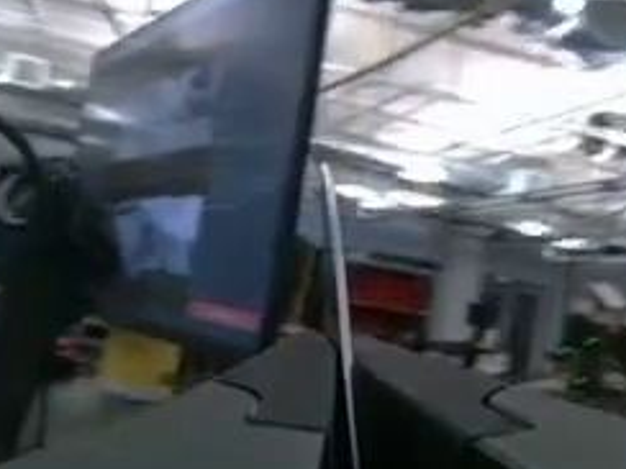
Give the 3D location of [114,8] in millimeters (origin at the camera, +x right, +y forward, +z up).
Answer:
(-1092, 4501, 1236)

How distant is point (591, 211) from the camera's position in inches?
209.07

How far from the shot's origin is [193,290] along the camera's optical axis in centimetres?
88.9

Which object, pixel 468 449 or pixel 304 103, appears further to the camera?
pixel 304 103

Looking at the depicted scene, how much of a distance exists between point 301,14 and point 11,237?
473 mm

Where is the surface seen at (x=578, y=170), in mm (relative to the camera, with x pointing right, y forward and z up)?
(1625, 5282, 398)

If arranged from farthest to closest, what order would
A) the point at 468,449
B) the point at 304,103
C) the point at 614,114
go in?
the point at 614,114 → the point at 304,103 → the point at 468,449

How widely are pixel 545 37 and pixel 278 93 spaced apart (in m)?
3.834

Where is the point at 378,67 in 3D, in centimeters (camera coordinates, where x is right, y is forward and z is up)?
(37.5, 496.3, 98.3)

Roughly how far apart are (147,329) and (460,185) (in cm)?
453.2

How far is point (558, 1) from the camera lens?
414.0cm

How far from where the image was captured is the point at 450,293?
17.531ft

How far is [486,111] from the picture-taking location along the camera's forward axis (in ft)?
16.848

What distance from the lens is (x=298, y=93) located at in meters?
0.787

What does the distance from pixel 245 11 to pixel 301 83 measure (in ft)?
0.579

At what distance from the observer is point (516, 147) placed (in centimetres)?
522.3

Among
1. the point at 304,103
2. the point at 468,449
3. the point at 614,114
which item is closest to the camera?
the point at 468,449

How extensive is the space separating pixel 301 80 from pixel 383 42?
3.955 m

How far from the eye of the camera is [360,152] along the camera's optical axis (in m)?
5.286

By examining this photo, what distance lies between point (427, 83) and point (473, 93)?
0.288 meters

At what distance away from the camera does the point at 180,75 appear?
103.5 cm
